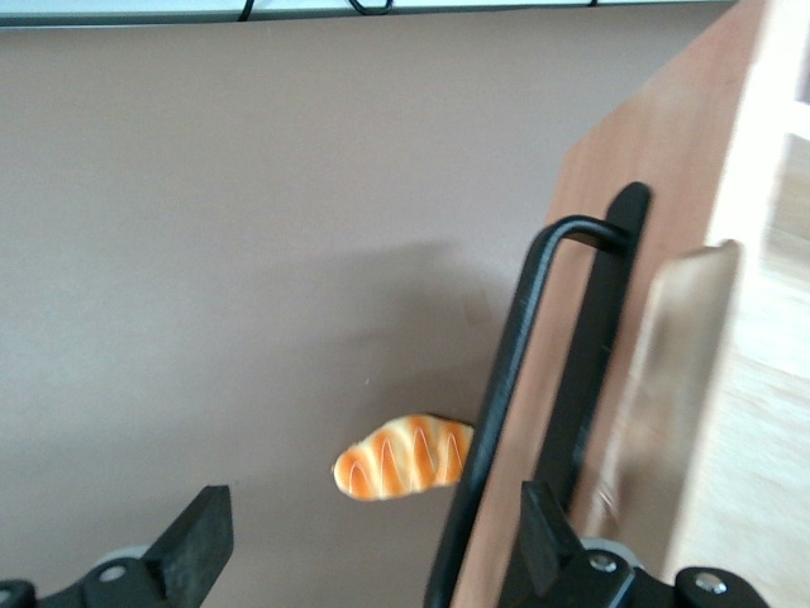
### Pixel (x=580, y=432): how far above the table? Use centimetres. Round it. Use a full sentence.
Measured up from the table, pixel (x=580, y=432) is at 26cm.

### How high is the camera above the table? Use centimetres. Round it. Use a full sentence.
The camera is 43cm above the table.

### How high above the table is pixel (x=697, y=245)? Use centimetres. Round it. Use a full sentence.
Pixel (x=697, y=245) is 30cm above the table.

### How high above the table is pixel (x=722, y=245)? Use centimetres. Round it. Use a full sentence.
Pixel (x=722, y=245) is 30cm above the table.

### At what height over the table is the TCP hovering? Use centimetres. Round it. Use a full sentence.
To bring its tips level with the table, the hand must descend 26cm.

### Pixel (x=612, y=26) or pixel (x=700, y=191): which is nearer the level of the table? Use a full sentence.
Of pixel (x=612, y=26) and pixel (x=700, y=191), pixel (x=612, y=26) is lower.

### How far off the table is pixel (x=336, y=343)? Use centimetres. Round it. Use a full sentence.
Measured up from the table, pixel (x=336, y=343) is at 0cm.

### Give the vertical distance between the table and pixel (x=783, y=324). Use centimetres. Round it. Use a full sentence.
Relative to the table, the height of pixel (x=783, y=324) is 20cm.

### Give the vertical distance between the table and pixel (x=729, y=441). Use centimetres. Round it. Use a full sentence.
Relative to the table, the height of pixel (x=729, y=441) is 20cm.

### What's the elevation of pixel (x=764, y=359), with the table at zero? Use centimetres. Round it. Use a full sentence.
Pixel (x=764, y=359) is 20cm above the table.

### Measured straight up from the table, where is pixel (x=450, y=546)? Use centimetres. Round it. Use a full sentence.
Pixel (x=450, y=546) is 25cm above the table.

